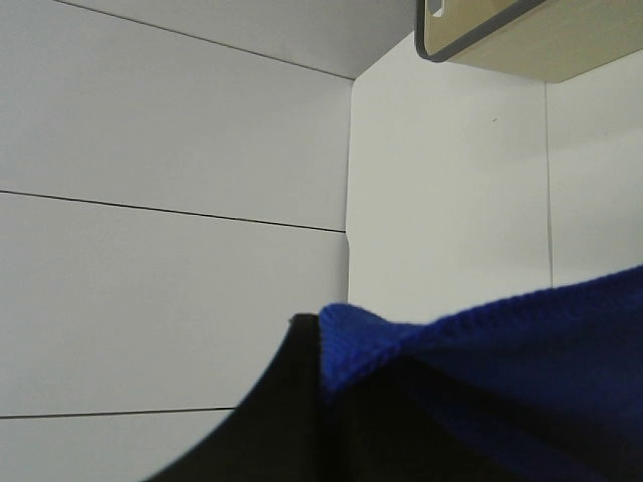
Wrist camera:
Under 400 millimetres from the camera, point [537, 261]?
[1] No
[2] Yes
1
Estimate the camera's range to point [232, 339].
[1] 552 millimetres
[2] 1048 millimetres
2
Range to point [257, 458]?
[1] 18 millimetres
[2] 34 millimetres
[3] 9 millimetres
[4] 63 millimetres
4
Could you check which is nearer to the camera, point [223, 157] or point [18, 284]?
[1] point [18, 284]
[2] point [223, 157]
1
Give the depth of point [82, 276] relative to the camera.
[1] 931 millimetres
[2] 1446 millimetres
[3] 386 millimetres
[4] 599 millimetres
1
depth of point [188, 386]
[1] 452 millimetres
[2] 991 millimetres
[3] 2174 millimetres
2
